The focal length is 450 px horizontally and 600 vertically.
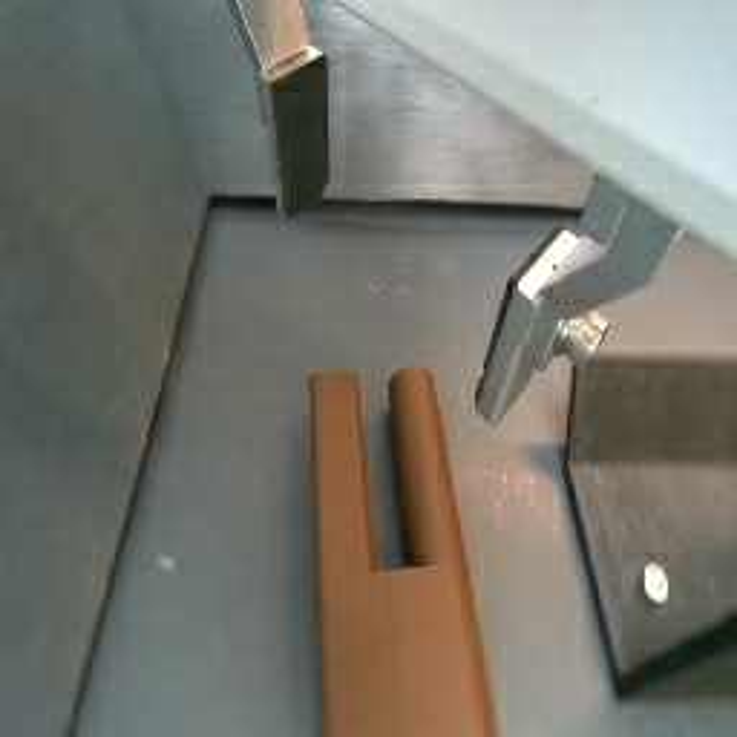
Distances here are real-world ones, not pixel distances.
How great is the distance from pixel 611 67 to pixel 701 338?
0.889ft

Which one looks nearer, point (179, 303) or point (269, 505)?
point (269, 505)

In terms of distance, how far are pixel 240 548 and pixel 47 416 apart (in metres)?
0.090

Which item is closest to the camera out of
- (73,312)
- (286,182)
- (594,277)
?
(594,277)

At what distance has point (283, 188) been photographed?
0.157 meters

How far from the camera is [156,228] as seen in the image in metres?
0.257

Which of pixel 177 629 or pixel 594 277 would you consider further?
pixel 177 629

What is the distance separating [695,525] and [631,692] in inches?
2.88

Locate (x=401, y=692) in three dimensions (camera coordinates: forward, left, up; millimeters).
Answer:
(155, -14, -83)

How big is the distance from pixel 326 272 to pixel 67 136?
0.146 m

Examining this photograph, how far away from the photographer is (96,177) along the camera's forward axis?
0.233 meters

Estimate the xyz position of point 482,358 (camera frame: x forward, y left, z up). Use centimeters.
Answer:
(25.6, -6.9, 0.6)

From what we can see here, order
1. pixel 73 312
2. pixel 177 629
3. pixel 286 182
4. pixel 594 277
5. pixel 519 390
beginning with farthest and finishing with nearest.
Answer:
pixel 73 312, pixel 177 629, pixel 286 182, pixel 519 390, pixel 594 277

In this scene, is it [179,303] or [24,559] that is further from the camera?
[179,303]

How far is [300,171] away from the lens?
159 mm

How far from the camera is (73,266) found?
0.210m

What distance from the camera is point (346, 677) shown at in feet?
0.514

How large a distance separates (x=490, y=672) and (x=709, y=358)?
0.501 feet

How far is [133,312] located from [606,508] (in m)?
0.242

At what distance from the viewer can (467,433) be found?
23.3 cm

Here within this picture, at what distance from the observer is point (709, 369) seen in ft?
0.697

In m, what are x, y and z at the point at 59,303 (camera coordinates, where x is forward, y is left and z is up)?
(0.200, 0.135, 0.023)

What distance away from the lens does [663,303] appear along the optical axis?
28.2cm
